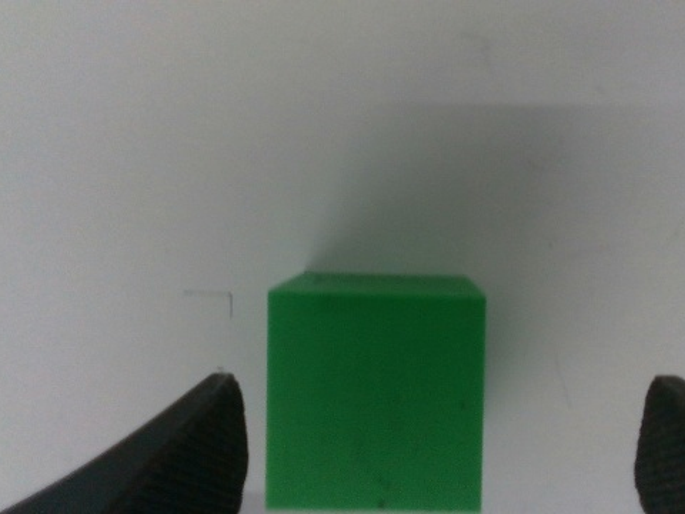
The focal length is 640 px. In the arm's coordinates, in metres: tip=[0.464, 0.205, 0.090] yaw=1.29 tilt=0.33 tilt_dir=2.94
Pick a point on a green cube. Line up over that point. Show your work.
Green cube: at (374, 394)
Spot straight below the gripper: (438, 391)
Offset right in the image ≈ -0.014 m
Offset up in the image ≈ -0.001 m
Image right, in the arm's axes = (cos(yaw), sin(yaw)) = (cos(1.29), sin(1.29)) = (0.277, 0.961)
Image up, in the arm's axes = (-sin(yaw), cos(yaw)) = (-0.961, 0.277)
Move = offset right * image right + offset up * image up = -0.014 * (0.277, 0.961) + (-0.001) * (-0.961, 0.277) = (-0.003, -0.014) m
Target = tip + move = (0.464, 0.205) + (-0.003, -0.014) = (0.461, 0.191) m
Distance to move = sqrt((-0.003)^2 + (-0.014)^2) = 0.014 m
Lined up already (within 0.02 m)? 0.014 < 0.02, so yes
